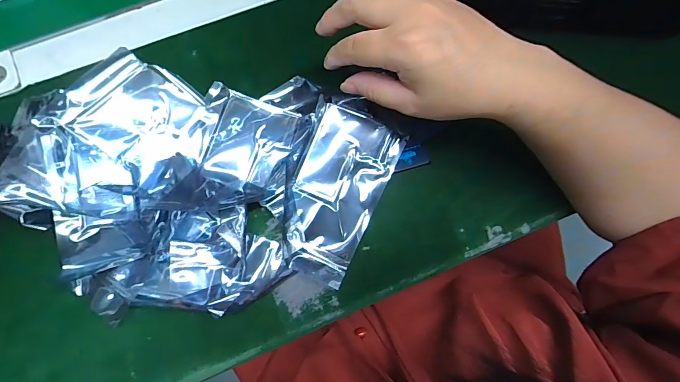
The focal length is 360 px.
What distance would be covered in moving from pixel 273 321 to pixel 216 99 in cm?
18.9

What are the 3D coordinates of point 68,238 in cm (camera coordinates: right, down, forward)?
(-20.4, 3.5, 27.1)

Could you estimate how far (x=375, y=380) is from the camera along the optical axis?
285 mm

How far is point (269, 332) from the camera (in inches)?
11.42

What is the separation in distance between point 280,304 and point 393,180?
142 mm

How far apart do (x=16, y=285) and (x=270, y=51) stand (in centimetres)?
29.4

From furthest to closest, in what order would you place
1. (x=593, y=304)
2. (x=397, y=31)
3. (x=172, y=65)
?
(x=172, y=65) → (x=593, y=304) → (x=397, y=31)

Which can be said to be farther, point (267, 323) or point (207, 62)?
point (207, 62)

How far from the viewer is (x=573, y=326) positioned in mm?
249

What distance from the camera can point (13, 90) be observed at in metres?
0.33

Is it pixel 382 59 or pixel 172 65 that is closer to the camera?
pixel 382 59

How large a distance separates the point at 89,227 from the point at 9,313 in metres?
0.10

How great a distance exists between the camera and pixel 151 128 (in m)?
0.28

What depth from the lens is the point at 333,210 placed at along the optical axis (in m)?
0.30

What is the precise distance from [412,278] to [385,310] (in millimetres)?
67

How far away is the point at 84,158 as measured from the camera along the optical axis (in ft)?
0.87

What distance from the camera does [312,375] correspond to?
13.00 inches

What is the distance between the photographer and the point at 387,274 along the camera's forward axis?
0.30 metres

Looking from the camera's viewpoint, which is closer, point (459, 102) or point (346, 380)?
point (459, 102)

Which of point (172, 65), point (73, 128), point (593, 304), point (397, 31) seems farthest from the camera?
point (172, 65)

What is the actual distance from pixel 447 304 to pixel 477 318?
0.138ft

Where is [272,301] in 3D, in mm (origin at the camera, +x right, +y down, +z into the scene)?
(-56, 90, 296)

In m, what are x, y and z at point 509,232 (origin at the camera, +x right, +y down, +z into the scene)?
(0.146, 0.036, 0.311)
